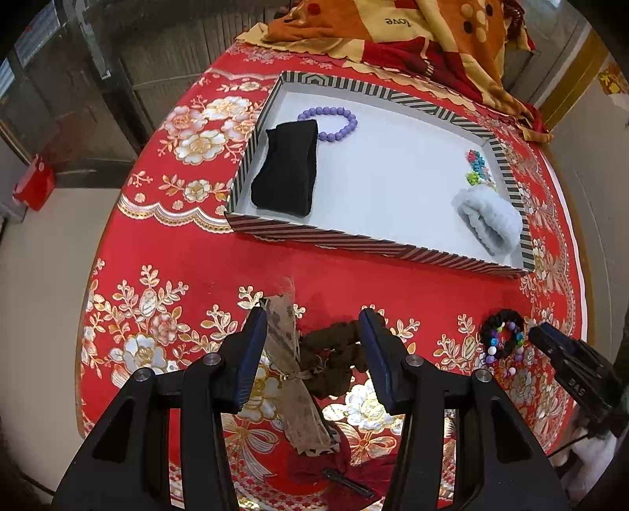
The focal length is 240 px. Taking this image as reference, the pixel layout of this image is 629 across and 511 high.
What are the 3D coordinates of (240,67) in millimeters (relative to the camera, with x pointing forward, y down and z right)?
(307, -322, -121)

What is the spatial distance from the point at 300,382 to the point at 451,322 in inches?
6.10

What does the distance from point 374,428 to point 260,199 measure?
0.221 metres

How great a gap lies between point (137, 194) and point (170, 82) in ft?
2.774

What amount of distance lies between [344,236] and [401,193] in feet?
0.344

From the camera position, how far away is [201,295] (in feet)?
0.628

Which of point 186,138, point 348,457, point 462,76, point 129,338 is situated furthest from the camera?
point 462,76

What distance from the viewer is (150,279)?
0.190 m

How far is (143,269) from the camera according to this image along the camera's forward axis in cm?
19.2

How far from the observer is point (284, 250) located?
210 millimetres

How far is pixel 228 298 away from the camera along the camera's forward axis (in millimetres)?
193

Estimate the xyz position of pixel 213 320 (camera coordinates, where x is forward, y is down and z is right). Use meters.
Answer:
(0.186, 0.053, -0.082)

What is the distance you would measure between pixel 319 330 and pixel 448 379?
0.113 metres

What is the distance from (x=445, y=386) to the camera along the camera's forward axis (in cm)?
6.5

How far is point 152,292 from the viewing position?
18.7 centimetres

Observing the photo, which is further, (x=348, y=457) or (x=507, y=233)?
(x=507, y=233)

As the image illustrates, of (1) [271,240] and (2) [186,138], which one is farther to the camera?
(2) [186,138]

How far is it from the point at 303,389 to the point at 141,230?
21.1 centimetres

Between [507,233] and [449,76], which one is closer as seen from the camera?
[507,233]

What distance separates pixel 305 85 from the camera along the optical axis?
0.268 meters

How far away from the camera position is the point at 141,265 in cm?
19.2

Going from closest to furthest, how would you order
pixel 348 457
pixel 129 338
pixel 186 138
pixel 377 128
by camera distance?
pixel 348 457 < pixel 129 338 < pixel 186 138 < pixel 377 128

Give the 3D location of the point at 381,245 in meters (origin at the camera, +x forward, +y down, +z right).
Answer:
(0.186, -0.010, 0.055)
